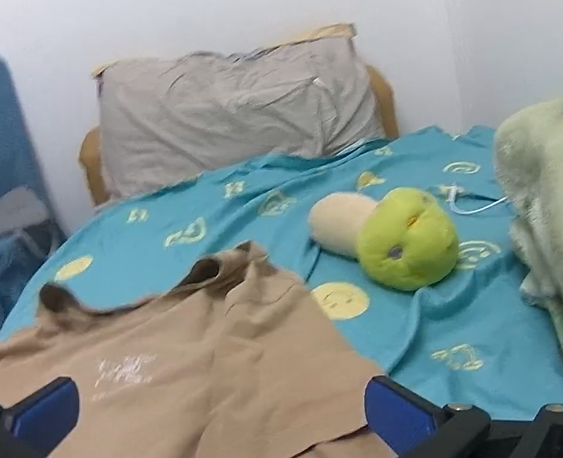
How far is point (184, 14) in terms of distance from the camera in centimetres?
110.8

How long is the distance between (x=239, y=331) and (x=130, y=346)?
0.113 m

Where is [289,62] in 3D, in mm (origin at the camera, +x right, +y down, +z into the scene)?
(28, -408, 1045)

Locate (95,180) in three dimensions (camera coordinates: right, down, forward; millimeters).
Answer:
(-480, -134, 1094)

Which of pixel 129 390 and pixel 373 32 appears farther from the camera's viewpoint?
pixel 373 32

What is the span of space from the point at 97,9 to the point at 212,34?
33.6 centimetres

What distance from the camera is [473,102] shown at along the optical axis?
1.188 metres

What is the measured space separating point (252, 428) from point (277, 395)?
0.122 feet

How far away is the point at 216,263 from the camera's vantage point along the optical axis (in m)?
0.477

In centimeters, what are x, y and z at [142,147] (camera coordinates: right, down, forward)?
(-31.9, -19.6, 99.8)

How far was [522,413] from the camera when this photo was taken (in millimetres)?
287

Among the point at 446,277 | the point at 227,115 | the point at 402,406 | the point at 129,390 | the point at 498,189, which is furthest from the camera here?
the point at 227,115

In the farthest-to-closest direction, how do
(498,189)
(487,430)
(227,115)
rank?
(227,115) → (498,189) → (487,430)

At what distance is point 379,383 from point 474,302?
35.2 cm

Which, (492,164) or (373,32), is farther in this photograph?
(373,32)

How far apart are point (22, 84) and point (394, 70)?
1.084 m

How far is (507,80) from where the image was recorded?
0.985 metres

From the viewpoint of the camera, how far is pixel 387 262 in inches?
18.49

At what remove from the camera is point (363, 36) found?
1.167 m

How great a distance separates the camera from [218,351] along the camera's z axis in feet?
1.177

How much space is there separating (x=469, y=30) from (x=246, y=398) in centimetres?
116.3

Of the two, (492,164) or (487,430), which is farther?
(492,164)

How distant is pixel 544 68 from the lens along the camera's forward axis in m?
0.821
